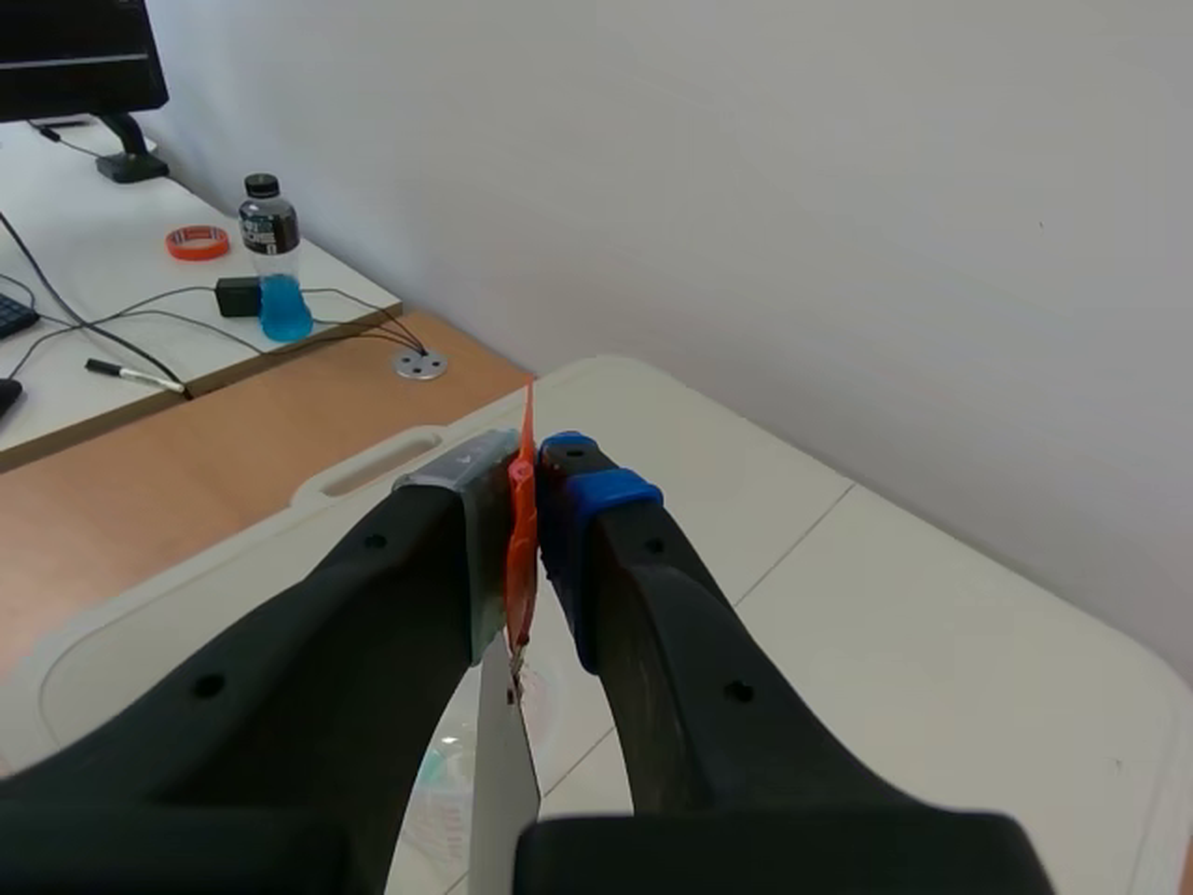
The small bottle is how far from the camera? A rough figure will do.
929mm.
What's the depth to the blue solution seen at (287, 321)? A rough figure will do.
1028mm.
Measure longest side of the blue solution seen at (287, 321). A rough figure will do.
94mm.
